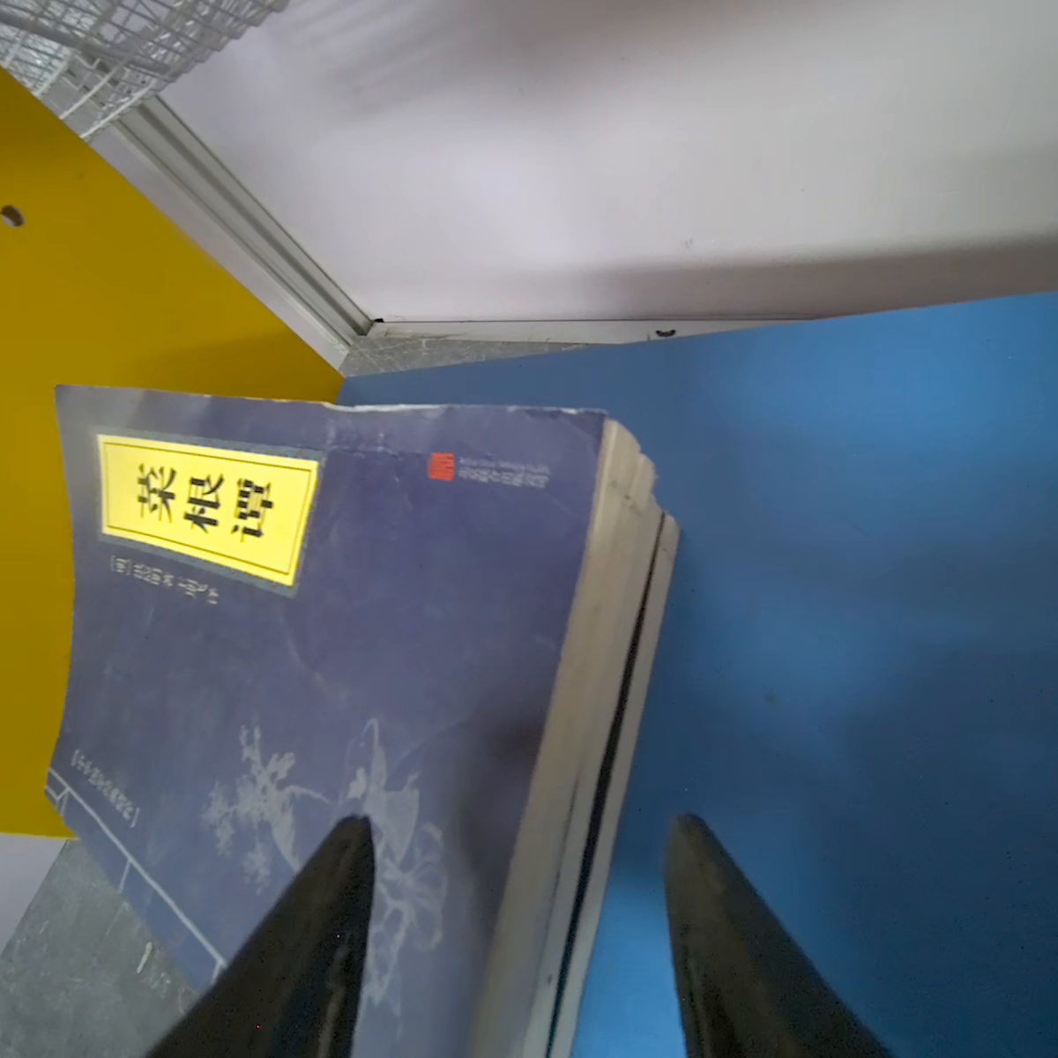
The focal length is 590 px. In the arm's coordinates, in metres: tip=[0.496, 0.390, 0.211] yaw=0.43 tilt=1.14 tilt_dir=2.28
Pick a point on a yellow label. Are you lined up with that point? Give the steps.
Yellow label: pixel (217, 504)
Going straight down, the gripper lands at: (539, 854)
Error right in the image ≈ -0.091 m
Error up in the image ≈ 0.087 m
Image right, in the arm's axes = (cos(yaw), sin(yaw)) = (cos(0.43), sin(0.43)) = (0.909, 0.417)
Image up, in the arm's axes = (-sin(yaw), cos(yaw)) = (-0.417, 0.909)
Move = error right × image right + error up × image up = -0.091 × (0.909, 0.417) + 0.087 × (-0.417, 0.909) = (-0.119, 0.041) m
New position = tip + move = (0.496, 0.390) + (-0.119, 0.041) = (0.377, 0.431) m
Length of the move = √((-0.119)² + 0.041²) = 0.126 m
Lined up (within 0.02 m)? 0.126 ≥ 0.02, so no
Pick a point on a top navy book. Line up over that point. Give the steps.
Top navy book: pixel (328, 563)
Going straight down, the gripper lands at: (539, 854)
Error right in the image ≈ -0.049 m
Error up in the image ≈ 0.060 m
Image right, in the arm's axes = (cos(yaw), sin(yaw)) = (cos(0.43), sin(0.43)) = (0.909, 0.417)
Image up, in the arm's axes = (-sin(yaw), cos(yaw)) = (-0.417, 0.909)
Move = error right × image right + error up × image up = -0.049 × (0.909, 0.417) + 0.060 × (-0.417, 0.909) = (-0.070, 0.034) m
New position = tip + move = (0.496, 0.390) + (-0.070, 0.034) = (0.426, 0.424) m
Length of the move = √((-0.070)² + 0.034²) = 0.078 m
Lined up before moving (within 0.02 m)? 0.078 ≥ 0.02, so no
